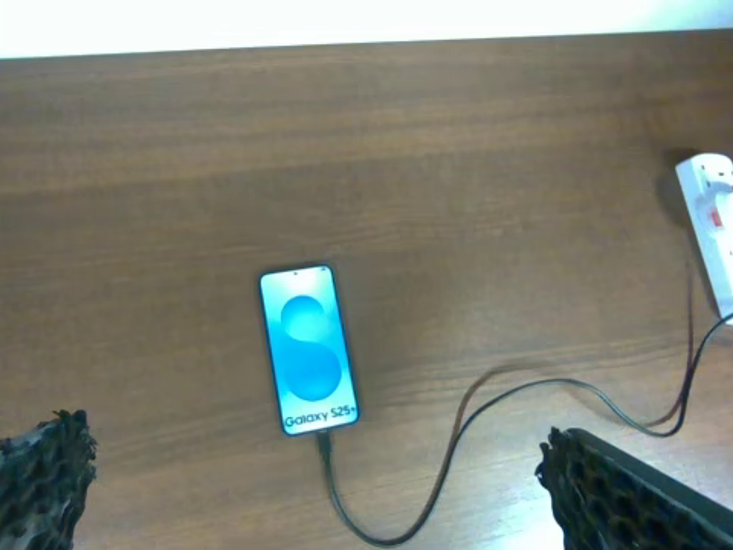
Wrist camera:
How much reach is still needed along the approach axis to get level with the phone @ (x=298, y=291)?
A) 0.369 meters
B) 0.049 meters
C) 0.188 meters
D) 0.096 meters
=> A)
For the next grasp on the phone, shift left or shift right?
A) right
B) left
=> B)
